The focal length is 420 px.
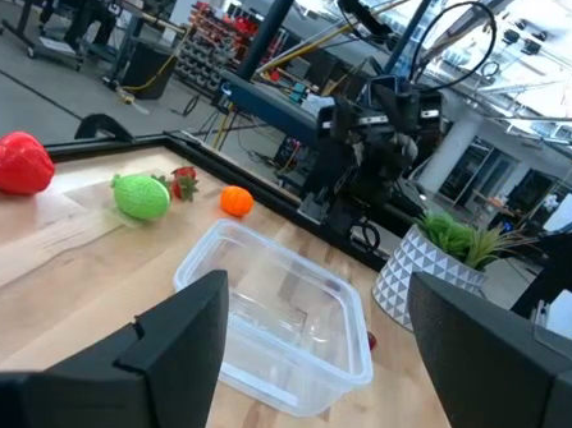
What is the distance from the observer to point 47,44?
11.850ft

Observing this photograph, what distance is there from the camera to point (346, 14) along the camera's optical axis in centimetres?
128.0

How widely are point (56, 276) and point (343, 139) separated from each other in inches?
19.67

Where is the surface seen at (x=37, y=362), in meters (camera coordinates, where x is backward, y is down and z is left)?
(-0.229, 0.083, 0.140)

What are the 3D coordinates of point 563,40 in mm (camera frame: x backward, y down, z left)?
(-4261, -1794, -2861)

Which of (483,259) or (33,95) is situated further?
(33,95)

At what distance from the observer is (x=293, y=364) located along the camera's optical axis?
30.6 cm

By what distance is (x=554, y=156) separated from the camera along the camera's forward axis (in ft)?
14.084

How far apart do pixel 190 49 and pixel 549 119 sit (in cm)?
383.9

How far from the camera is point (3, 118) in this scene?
2273 millimetres

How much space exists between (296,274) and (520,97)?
200.10 inches

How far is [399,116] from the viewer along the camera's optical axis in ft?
2.016

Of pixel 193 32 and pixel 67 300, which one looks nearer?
pixel 67 300

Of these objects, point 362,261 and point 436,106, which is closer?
point 436,106

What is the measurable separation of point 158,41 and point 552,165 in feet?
13.658

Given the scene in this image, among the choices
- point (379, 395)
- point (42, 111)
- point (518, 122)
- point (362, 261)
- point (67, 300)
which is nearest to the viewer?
point (67, 300)

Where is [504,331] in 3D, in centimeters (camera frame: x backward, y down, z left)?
(-7.2, 2.0, -3.8)

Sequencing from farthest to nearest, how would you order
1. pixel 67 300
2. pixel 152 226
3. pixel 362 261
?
1. pixel 362 261
2. pixel 152 226
3. pixel 67 300

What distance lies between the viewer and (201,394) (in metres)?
0.083

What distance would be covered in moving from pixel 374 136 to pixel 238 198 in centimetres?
24.1

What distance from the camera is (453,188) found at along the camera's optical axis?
14.093 ft

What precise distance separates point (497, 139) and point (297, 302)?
471.4 cm

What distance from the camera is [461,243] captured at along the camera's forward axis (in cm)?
60.6
